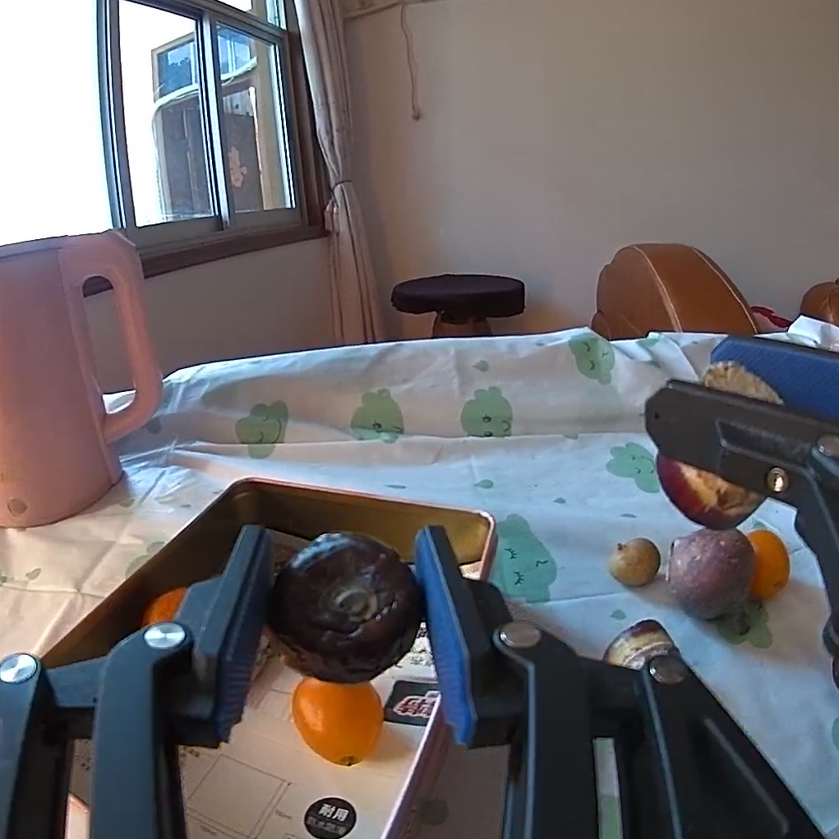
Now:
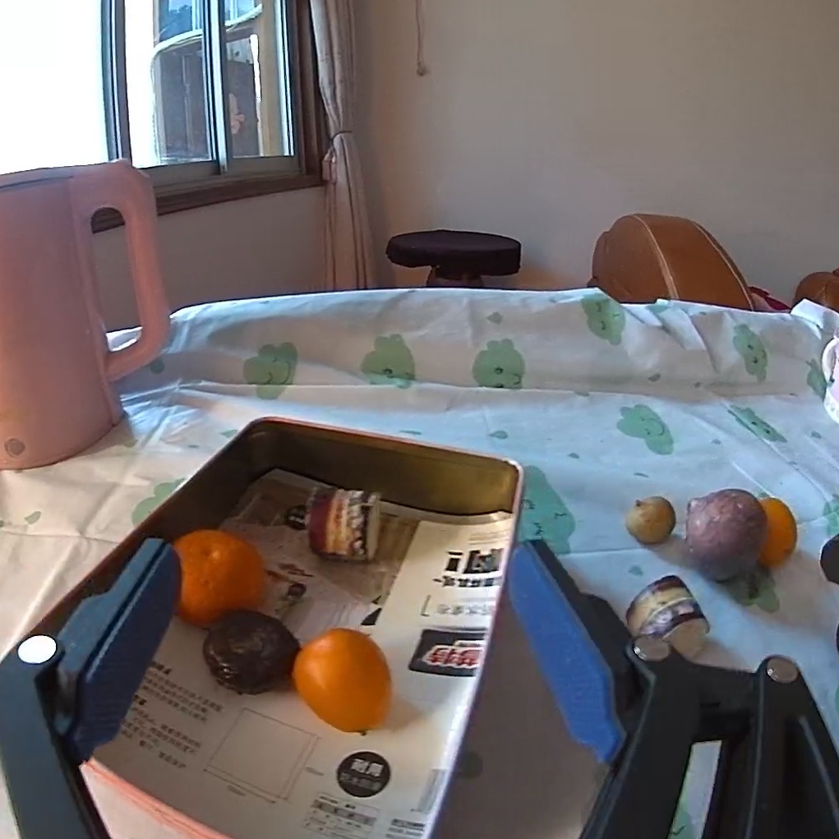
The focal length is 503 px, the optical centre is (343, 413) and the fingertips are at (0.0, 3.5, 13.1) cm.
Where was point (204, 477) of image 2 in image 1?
[187, 537]
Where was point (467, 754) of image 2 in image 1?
[430, 801]
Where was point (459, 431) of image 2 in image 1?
[443, 483]
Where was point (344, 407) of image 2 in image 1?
[331, 463]
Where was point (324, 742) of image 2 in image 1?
[294, 787]
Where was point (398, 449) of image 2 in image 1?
[372, 506]
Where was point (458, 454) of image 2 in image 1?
[429, 508]
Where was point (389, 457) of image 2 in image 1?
[365, 513]
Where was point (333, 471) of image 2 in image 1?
[313, 528]
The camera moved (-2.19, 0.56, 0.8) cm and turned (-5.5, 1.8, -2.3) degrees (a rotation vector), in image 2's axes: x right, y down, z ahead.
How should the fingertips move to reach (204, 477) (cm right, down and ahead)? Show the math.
Match in image 1: (187, 537)
Lens distortion: too large to triangulate
Depth ≈ 23.5 cm
Right of the camera ≈ -6.7 cm
Down from the camera ≈ 3.1 cm
Offset = (right, down, depth) − fingertips = (-6.7, 3.1, 23.5) − (0.0, 3.5, 13.1) = (-6.7, -0.4, 10.4) cm
If I closed now, would that point be between the fingertips? no
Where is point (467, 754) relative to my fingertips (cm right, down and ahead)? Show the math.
Match in image 1: (430, 801)
Lens distortion: too large to triangulate
Depth ≈ 14.5 cm
Right of the camera ≈ 4.4 cm
Down from the camera ≈ 12.1 cm
Offset = (right, down, depth) − fingertips = (4.4, 12.1, 14.5) − (0.0, 3.5, 13.1) = (4.4, 8.6, 1.4) cm
If I closed now, would that point be between the fingertips? no
